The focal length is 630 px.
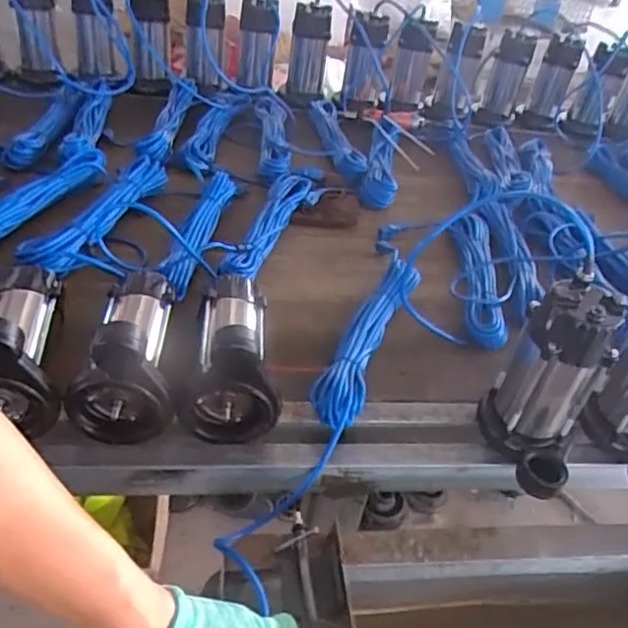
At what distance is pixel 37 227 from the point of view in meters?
0.987

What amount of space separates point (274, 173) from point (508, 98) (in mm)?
698

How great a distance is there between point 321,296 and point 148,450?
40.2 centimetres

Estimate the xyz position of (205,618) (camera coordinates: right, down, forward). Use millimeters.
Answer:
(-79, 221, 455)

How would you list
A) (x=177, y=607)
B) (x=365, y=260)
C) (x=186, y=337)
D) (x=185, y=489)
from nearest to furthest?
(x=177, y=607), (x=185, y=489), (x=186, y=337), (x=365, y=260)

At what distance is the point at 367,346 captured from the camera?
87.0 centimetres

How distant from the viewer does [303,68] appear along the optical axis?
5.414 ft

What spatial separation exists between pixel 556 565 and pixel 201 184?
0.838m

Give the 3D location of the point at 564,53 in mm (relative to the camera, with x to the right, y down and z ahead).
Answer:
(621, -645, 1549)

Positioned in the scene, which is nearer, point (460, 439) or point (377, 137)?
point (460, 439)

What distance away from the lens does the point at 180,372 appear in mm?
1012

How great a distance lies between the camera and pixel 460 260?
114.4 cm

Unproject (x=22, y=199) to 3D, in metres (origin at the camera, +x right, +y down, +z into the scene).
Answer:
(-0.492, -0.193, 1.054)

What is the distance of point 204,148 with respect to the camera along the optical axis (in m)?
1.248

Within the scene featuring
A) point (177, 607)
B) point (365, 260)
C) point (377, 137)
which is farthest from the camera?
point (377, 137)

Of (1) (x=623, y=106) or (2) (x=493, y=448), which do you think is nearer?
(2) (x=493, y=448)

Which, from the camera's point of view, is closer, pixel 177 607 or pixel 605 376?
pixel 177 607

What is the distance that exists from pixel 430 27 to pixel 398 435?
3.460ft

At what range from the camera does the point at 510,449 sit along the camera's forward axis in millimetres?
797

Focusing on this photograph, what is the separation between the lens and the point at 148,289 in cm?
86.8

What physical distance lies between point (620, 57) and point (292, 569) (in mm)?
1452

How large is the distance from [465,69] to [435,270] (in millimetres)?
762

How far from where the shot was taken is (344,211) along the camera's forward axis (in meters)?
1.193
